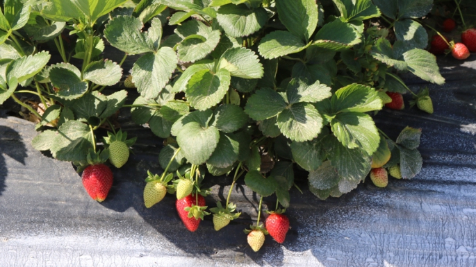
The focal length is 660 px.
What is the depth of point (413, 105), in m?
0.935
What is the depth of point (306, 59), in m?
0.793
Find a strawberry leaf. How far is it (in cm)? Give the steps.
Location: (240, 19)
Edge pixels: (217, 19), (267, 20)
Apparent size = sqrt((267 - 217)^2 + (20 - 19)^2) = 50 px
Actual size ≈ 5.7 cm
Depth = focal length * actual size / apparent size = 660 * 5.7 / 50 = 75.2 cm
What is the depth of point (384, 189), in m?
0.861
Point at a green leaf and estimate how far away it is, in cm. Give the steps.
Location: (280, 44)
Edge pixels: (258, 47), (308, 44)
Apparent size = sqrt((308 - 258)^2 + (47 - 44)^2) = 50 px
Actual size ≈ 5.7 cm
Depth = focal length * actual size / apparent size = 660 * 5.7 / 50 = 75.2 cm
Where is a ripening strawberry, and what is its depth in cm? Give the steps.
Location: (97, 181)
Edge pixels: (96, 164), (99, 201)
Apparent size = sqrt((99 - 96)^2 + (201 - 164)^2) = 37 px
Actual size ≈ 4.6 cm
Depth = focal length * actual size / apparent size = 660 * 4.6 / 37 = 82.1 cm
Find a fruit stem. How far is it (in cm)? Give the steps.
Location: (233, 182)
Edge pixels: (225, 207), (242, 161)
Apparent size = sqrt((242 - 225)^2 + (207 - 161)^2) = 49 px
Actual size ≈ 6.2 cm
Depth = focal length * actual size / apparent size = 660 * 6.2 / 49 = 83.5 cm
